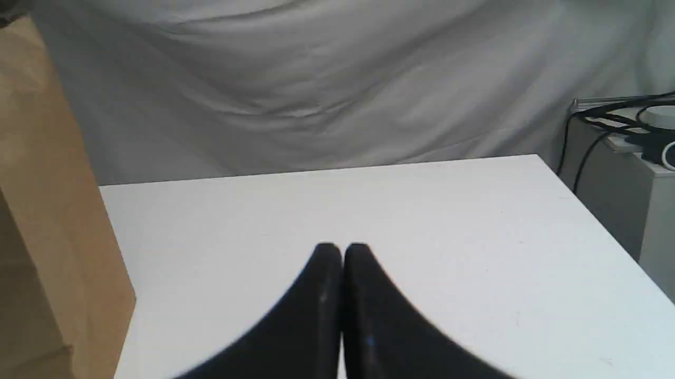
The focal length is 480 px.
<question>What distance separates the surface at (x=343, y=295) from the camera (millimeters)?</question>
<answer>98 mm</answer>
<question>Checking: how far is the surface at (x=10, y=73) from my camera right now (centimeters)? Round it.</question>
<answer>30 cm</answer>
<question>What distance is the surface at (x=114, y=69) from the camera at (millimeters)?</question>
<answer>899 mm</answer>
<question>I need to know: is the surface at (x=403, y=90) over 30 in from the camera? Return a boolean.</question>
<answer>True</answer>
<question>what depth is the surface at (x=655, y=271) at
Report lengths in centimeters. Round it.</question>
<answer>100 cm</answer>
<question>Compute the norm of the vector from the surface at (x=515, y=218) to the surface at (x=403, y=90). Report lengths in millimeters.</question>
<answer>554 mm</answer>
